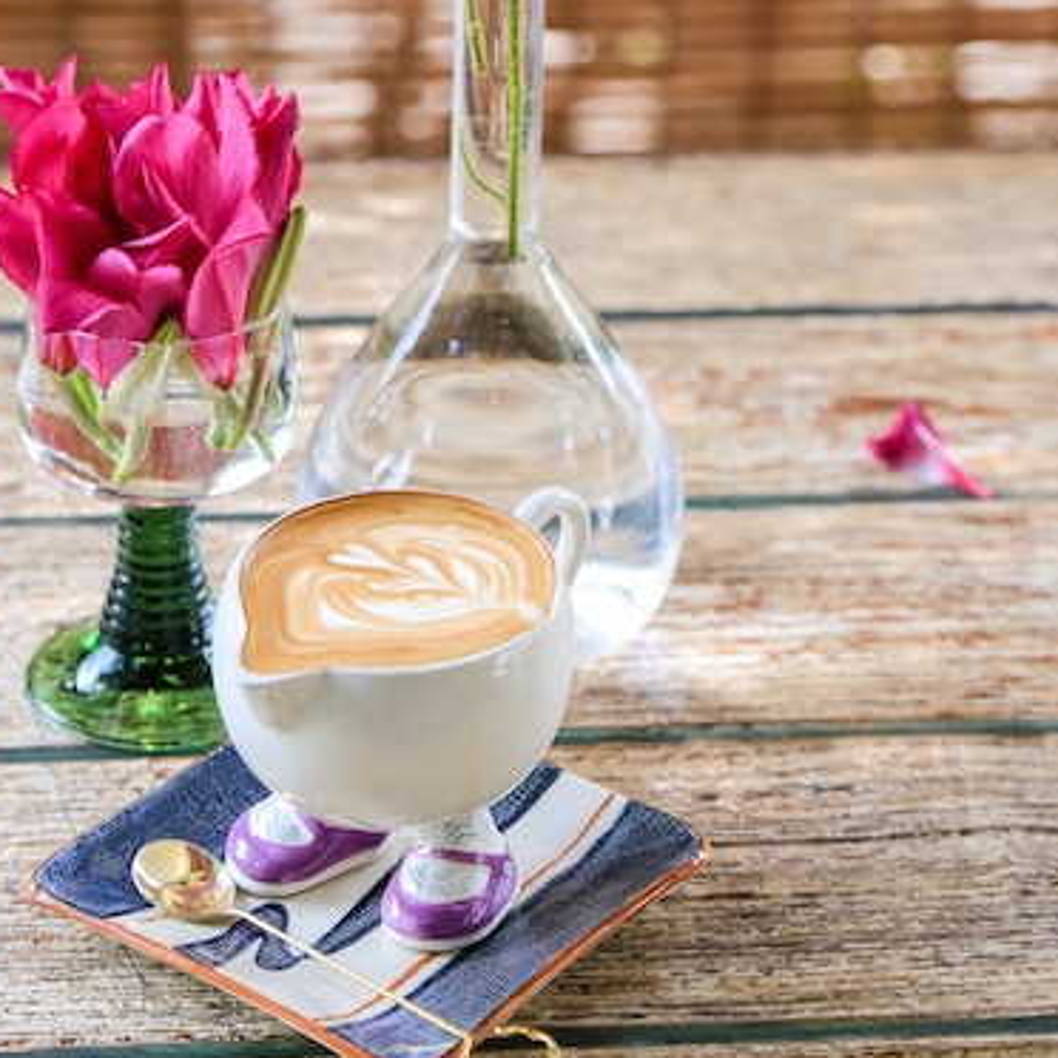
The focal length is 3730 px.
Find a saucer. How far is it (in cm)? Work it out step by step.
Position in the image: (342, 917)
Edges: (41, 905), (701, 866)
Size in pixels = sqrt((701 - 41)^2 + (905 - 866)^2) = 661 px
True size ≈ 16.2 cm
Distance = focal length * true size / size in pixels = 3730 * 16.2 / 661 = 91.4 cm
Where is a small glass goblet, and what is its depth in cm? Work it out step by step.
Position in the image: (155, 484)
Edges: (120, 746), (172, 337)
Size in pixels = sqrt((172 - 120)^2 + (746 - 337)^2) = 412 px
True size ≈ 11.0 cm
Distance = focal length * true size / size in pixels = 3730 * 11.0 / 412 = 99.6 cm
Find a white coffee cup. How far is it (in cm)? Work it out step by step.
Position in the image: (399, 652)
Edges: (231, 735), (584, 553)
Size in pixels = sqrt((584 - 231)^2 + (735 - 553)^2) = 397 px
True size ≈ 9.4 cm
Distance = focal length * true size / size in pixels = 3730 * 9.4 / 397 = 88.3 cm
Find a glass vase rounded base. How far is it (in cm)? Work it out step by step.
Position in the image: (510, 422)
Edges: (385, 314), (675, 564)
Size in pixels = sqrt((675 - 385)^2 + (564 - 314)^2) = 383 px
True size ≈ 10.6 cm
Distance = focal length * true size / size in pixels = 3730 * 10.6 / 383 = 103.2 cm
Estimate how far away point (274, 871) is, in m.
0.92
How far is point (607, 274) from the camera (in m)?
1.31
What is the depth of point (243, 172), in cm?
97.5
